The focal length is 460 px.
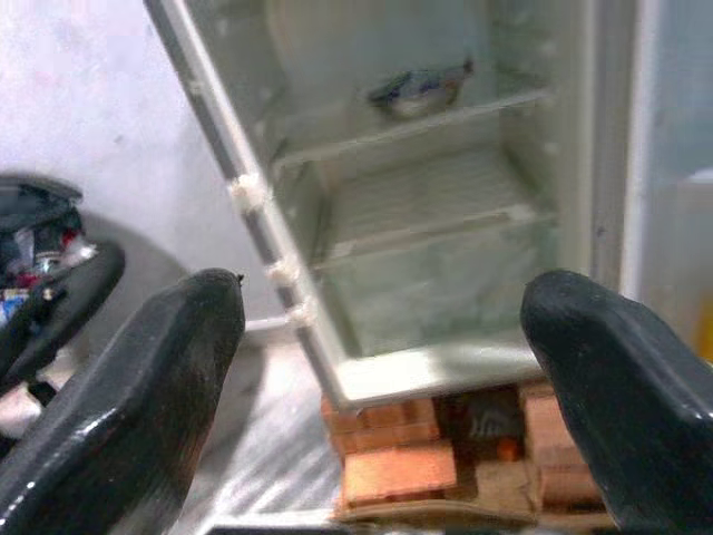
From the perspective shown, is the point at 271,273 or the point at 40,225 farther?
the point at 40,225

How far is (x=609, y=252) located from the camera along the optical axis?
0.547 meters

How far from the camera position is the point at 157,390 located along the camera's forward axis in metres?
0.063

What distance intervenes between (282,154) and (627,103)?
41.4 centimetres

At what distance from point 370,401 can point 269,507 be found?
33.9 centimetres

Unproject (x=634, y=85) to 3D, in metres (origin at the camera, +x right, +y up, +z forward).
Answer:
(0.227, 0.149, 0.371)

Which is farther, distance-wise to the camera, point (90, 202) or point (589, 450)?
point (90, 202)

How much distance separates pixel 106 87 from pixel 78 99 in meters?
0.073

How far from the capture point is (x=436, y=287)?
2.452 feet

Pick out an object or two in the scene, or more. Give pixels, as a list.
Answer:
- bare cabinet shelves (435,211)

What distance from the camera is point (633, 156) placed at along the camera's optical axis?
39.8cm

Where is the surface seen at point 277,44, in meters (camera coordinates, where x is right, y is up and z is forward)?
(-0.137, 0.381, 0.774)

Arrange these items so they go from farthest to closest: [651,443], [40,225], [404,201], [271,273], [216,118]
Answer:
1. [40,225]
2. [404,201]
3. [271,273]
4. [216,118]
5. [651,443]

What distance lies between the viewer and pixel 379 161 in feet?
2.912

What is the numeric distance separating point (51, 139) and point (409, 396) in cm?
94.1

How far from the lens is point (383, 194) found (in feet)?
2.678

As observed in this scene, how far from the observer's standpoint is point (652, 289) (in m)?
0.472

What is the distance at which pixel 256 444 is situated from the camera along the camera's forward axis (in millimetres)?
1039
